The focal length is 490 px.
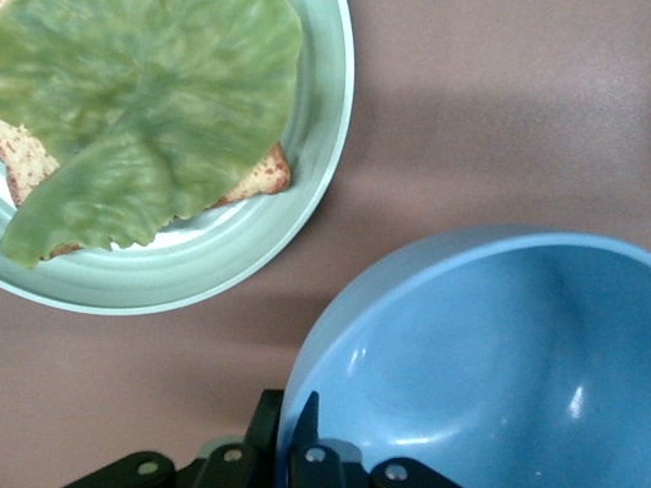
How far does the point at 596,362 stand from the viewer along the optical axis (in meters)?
0.166

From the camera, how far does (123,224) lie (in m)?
0.184

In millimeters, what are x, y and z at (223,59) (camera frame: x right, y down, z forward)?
(-38, -68, 179)

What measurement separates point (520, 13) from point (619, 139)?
7.4 cm

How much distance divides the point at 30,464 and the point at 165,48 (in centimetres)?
23.6

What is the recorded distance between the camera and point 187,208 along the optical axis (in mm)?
187

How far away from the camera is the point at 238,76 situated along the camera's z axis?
17.9 centimetres

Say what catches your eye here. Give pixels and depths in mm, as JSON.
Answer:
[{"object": "blue bowl", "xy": [515, 386], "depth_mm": 183}]

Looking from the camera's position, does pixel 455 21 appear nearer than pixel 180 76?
No

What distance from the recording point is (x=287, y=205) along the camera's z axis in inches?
8.29

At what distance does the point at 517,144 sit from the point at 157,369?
20.8cm

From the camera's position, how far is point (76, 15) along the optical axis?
0.571 feet

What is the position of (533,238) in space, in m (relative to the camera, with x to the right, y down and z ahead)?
(0.050, -0.001, 0.116)

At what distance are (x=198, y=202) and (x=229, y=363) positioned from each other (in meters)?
0.098

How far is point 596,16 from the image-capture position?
8.17 inches

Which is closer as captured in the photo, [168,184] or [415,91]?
[168,184]

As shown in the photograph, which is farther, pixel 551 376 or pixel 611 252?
pixel 551 376

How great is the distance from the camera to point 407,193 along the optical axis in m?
0.226
